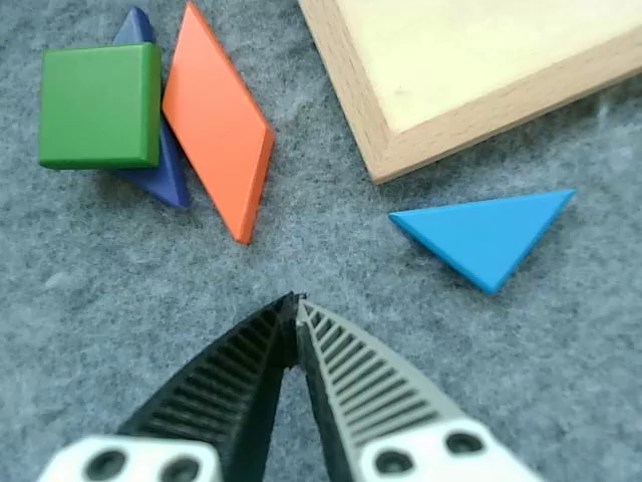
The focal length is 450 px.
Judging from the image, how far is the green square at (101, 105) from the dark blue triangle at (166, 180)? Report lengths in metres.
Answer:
roughly 0.026 m
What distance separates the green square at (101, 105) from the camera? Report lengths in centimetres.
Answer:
roughly 12.7 cm
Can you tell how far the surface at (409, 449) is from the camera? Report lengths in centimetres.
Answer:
roughly 7.0 cm
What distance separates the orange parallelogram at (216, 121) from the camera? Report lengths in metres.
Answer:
roughly 0.129 m
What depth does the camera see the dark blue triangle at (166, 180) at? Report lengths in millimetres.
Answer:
roughly 132 mm
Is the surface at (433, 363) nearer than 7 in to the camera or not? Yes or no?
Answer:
yes
